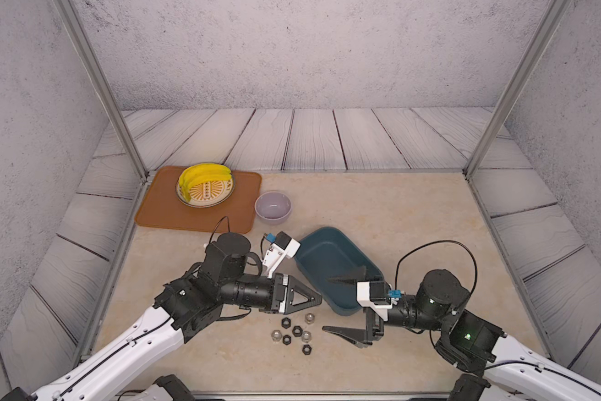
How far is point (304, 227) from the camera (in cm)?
108.2
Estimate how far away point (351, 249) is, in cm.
96.8
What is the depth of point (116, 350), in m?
0.461
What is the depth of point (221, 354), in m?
0.840
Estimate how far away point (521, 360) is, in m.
0.507
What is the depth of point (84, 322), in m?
0.931
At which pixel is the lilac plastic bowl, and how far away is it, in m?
(272, 207), 1.093 m
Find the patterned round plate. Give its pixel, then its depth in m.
(210, 195), 1.159 m
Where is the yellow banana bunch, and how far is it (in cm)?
(193, 173), 115.1 cm
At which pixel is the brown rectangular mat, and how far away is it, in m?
(161, 203), 1.138 m
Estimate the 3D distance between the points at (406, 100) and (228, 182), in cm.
62.9
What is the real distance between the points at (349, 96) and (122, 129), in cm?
71.7
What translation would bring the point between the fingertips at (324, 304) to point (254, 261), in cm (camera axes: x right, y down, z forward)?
-11.9, -9.1, -7.8
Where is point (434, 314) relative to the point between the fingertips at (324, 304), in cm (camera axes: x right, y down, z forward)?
16.8, -0.7, -7.8
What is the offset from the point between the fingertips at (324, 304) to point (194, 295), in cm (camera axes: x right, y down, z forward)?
-21.1, -4.0, -8.7
